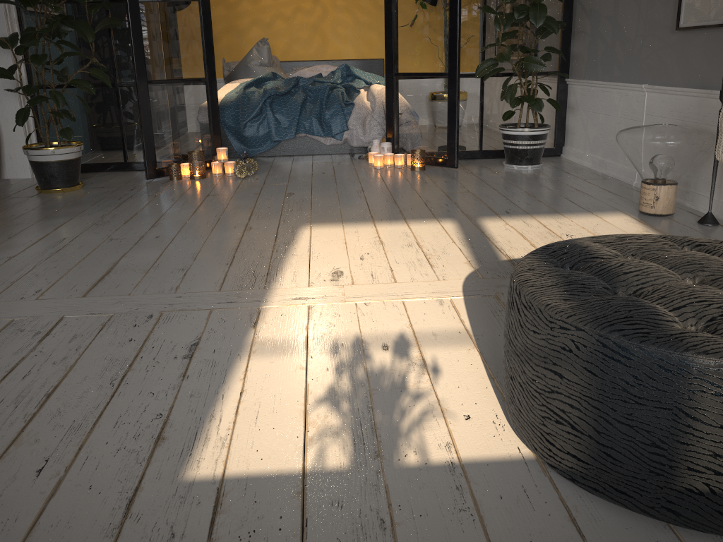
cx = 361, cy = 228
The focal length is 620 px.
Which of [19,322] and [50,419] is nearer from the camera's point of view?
[50,419]

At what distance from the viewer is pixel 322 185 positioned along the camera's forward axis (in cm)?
402

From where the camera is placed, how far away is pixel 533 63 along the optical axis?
13.4ft

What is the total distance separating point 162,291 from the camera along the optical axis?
222 cm

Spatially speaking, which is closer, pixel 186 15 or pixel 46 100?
pixel 46 100

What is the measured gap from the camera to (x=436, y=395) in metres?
1.50

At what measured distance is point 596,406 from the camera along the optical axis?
1.06 meters

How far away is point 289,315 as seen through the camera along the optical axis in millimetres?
1984

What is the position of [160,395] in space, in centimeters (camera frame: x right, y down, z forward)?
(-49, 41, 153)

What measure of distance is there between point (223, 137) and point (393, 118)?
1.47 m

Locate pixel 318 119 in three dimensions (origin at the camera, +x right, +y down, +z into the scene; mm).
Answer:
(-355, -890, 5110)

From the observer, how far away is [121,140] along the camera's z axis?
4.65 meters

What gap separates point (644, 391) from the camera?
1003mm

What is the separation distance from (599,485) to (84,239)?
2522 millimetres

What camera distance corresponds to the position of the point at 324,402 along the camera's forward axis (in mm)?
1476

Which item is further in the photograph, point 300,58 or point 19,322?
point 300,58

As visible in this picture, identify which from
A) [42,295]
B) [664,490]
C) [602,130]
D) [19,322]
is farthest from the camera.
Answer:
[602,130]

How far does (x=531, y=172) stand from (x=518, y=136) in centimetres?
27

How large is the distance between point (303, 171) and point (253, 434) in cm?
331

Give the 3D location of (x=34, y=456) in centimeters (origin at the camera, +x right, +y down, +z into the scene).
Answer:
(-68, 48, 130)

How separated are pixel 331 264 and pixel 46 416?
123 cm

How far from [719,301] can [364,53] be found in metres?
6.46

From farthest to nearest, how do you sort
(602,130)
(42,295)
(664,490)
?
(602,130) → (42,295) → (664,490)
